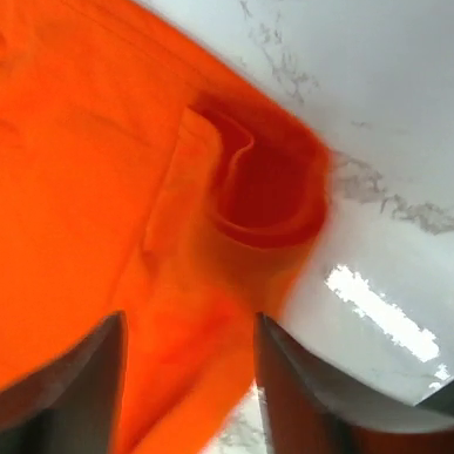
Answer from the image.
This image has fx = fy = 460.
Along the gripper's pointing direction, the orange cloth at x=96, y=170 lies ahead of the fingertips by 12.4 centimeters.
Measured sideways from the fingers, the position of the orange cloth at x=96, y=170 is 5.2 centimeters to the left.
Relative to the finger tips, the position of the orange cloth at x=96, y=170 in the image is higher.
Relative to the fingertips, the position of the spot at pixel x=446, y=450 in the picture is lower.
